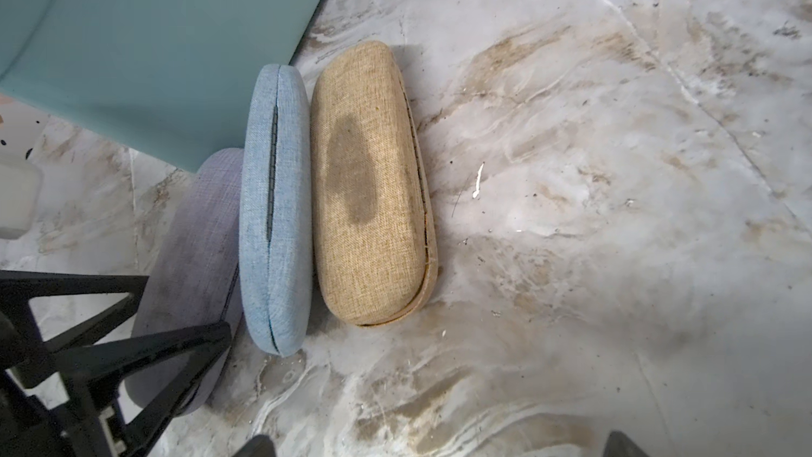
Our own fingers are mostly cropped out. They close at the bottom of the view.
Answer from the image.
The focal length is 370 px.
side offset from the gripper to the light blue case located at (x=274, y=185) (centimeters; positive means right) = -8.3
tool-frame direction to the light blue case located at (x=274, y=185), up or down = up
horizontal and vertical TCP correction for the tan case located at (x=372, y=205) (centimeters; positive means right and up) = [-3.4, 2.4]
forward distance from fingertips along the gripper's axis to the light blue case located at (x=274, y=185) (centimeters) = 11.1
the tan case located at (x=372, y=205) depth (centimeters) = 17.8
